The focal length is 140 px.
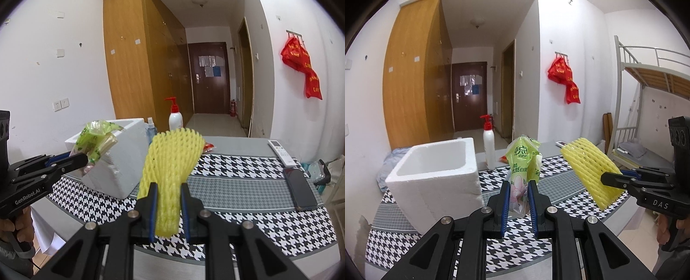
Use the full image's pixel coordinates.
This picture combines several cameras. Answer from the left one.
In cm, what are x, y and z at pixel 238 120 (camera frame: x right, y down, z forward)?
(158.9, -47.8, 318.2)

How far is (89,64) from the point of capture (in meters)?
1.236

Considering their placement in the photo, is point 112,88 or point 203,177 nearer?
point 203,177

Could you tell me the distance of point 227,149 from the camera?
1.657ft

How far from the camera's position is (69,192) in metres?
0.352

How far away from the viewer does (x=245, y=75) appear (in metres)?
2.272

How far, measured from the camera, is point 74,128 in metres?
1.159

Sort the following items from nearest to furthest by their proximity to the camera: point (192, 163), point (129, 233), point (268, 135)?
1. point (129, 233)
2. point (192, 163)
3. point (268, 135)

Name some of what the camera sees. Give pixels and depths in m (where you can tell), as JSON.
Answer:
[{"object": "phone", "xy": [300, 189]}, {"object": "yellow foam net sleeve", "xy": [173, 159]}, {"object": "red packet", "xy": [209, 146], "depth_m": 0.498}, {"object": "white foam box", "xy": [120, 163], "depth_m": 0.305}, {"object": "remote", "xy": [282, 152], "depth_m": 0.403}, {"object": "small blue spray bottle", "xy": [151, 131], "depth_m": 0.547}]

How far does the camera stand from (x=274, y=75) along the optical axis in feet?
3.135

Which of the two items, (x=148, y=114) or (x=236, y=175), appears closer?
(x=236, y=175)

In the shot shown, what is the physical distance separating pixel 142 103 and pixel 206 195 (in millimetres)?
1476

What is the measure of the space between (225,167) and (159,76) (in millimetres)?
1588

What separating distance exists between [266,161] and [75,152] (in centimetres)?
51.4

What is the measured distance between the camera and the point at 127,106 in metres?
1.677

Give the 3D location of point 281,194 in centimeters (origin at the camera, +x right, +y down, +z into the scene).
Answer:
(28.1, 13.2, 26.5)

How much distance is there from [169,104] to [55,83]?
155.7cm

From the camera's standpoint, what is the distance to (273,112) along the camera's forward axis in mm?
1102
